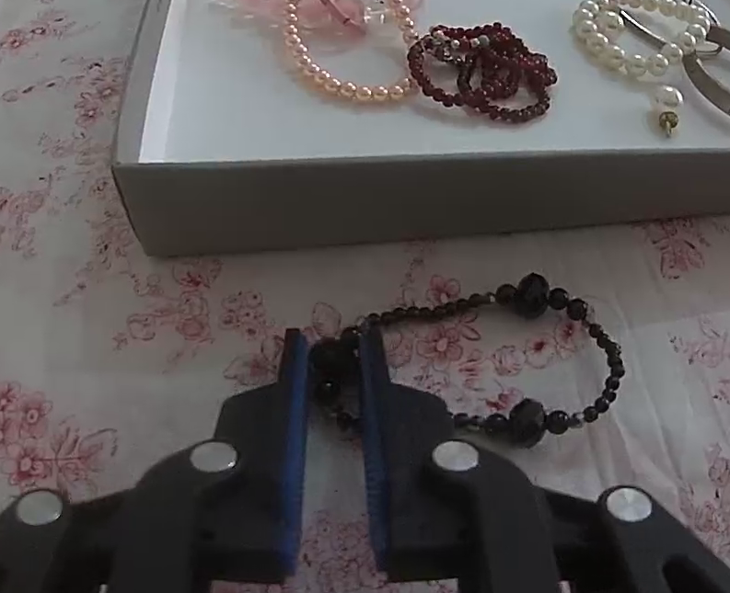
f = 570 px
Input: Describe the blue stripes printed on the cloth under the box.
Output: The cloth has no blue stripes; it is whitish with a pinkish-red floral print.
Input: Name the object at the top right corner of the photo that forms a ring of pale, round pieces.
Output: A white pearl bead bracelet
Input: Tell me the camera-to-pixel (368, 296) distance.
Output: ~14.0 centimetres
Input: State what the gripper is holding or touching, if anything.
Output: The gripper's jaws are around one end of a black beaded bracelet, though it isn't clear whether they are gripping it.
